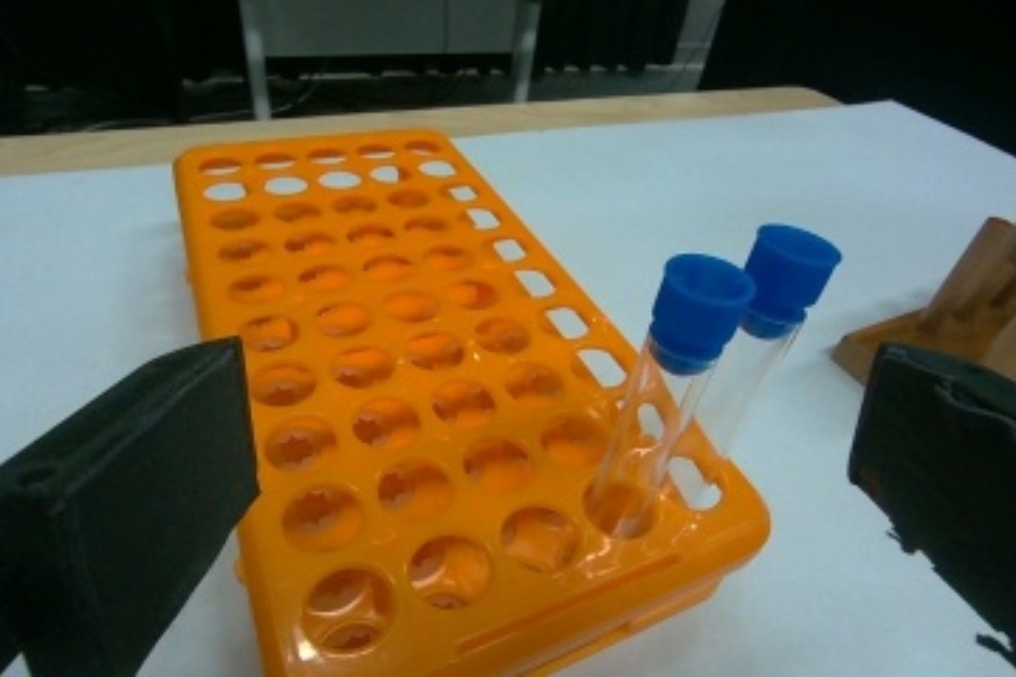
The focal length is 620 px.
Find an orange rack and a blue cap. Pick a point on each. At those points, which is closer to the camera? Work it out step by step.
Orange rack: pixel (438, 356), depth ≈ 19.0 cm
Blue cap: pixel (706, 289), depth ≈ 11.3 cm
Comparison: 11.3 < 19.0
Answer: blue cap
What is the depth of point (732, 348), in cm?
13.3
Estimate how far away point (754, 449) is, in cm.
23.8
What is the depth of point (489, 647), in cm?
12.5
